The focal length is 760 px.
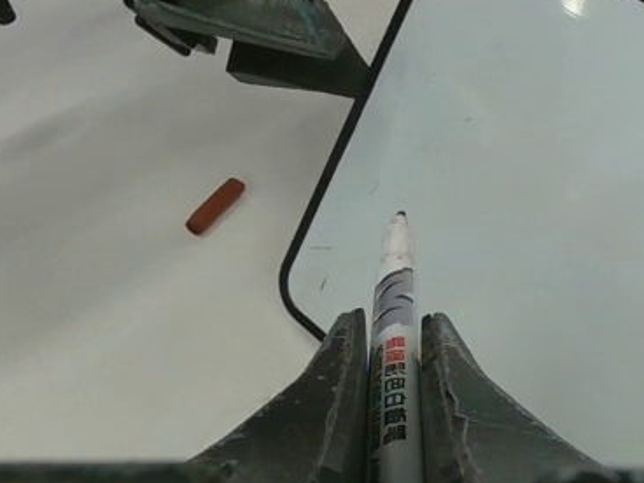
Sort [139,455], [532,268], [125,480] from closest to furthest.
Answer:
1. [125,480]
2. [532,268]
3. [139,455]

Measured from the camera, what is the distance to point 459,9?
0.313m

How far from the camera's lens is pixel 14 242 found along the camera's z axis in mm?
446

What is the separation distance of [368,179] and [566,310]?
0.359 feet

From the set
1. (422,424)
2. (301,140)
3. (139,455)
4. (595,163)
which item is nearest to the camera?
(422,424)

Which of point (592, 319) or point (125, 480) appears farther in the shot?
point (592, 319)

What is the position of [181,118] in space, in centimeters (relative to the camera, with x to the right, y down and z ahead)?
(-9.0, -8.1, 50.8)

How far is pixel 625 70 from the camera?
272 mm

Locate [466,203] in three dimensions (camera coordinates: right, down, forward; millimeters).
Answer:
(63, -16, 320)

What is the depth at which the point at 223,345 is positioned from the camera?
40.2 cm

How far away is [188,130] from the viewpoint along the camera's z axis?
1.642 ft

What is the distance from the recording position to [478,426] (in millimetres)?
88

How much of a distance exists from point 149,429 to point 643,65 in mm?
275

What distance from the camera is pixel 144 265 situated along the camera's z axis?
43.5cm

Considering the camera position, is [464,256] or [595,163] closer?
[595,163]

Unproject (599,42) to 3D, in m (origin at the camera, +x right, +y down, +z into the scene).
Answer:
(0.106, -0.076, 0.277)

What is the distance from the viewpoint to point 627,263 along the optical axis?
279 millimetres

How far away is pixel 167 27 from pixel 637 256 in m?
0.216

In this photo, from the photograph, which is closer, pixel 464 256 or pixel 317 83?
pixel 464 256

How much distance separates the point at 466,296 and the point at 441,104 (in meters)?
0.084

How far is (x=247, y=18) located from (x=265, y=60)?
0.222ft

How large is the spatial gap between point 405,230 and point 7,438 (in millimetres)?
265

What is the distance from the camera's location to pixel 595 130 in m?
0.282
